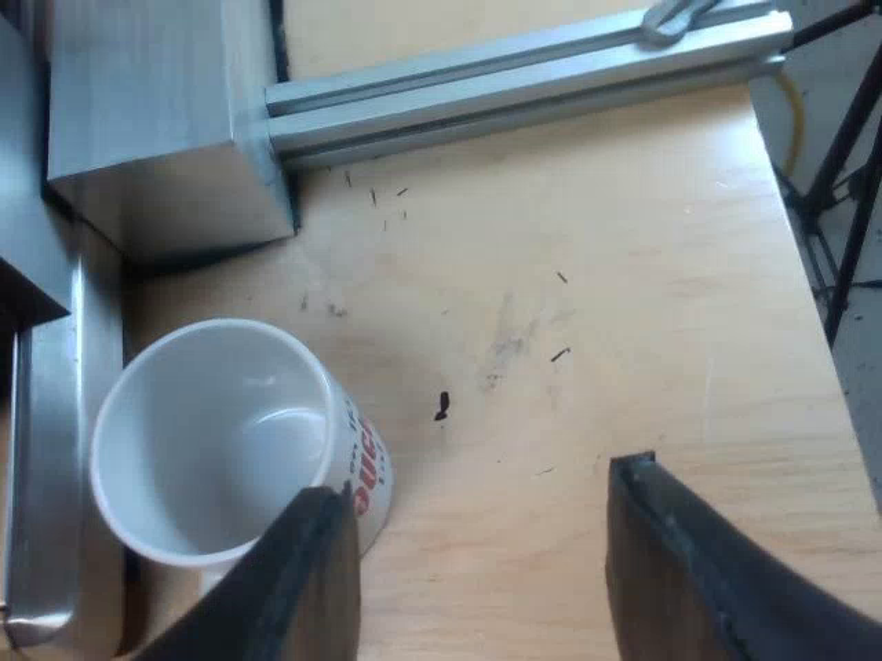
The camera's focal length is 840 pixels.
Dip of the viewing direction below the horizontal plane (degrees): 67
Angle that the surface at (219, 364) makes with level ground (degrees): 87
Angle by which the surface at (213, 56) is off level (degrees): 5
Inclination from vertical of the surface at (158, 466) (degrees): 4
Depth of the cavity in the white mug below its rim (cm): 9
